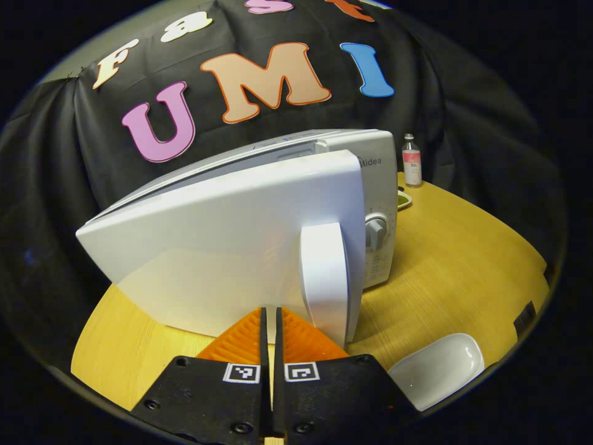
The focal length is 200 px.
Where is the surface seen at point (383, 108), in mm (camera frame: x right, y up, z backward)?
(320, 444, -530)

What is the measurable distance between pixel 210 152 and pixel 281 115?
0.826 ft

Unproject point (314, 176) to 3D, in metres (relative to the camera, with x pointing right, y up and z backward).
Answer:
(0.010, 0.027, -0.100)

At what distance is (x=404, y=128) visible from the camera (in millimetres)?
573

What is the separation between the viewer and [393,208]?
0.645 ft

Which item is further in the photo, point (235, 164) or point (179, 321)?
point (179, 321)

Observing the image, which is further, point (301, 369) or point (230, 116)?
point (230, 116)

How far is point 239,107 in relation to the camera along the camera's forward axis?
0.47 metres

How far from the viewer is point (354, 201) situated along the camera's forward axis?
108 mm

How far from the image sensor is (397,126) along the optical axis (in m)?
0.57

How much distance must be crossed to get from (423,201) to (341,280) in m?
0.50

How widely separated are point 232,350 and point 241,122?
1.987 ft

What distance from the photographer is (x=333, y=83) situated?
464 millimetres

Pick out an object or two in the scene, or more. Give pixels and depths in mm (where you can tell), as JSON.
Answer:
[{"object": "empty white oval dish", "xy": [441, 367]}, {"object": "control knob", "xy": [377, 232], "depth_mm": 194}, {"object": "wooden table", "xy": [456, 272]}, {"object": "tall white handle", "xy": [325, 278], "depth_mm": 97}, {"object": "small bottle", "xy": [412, 160], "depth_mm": 484}, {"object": "white microwave", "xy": [246, 235], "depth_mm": 117}]

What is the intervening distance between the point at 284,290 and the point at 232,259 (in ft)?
0.16

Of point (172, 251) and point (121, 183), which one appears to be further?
point (121, 183)

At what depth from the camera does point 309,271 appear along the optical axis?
3.86 inches

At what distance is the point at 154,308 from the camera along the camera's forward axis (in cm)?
18.6
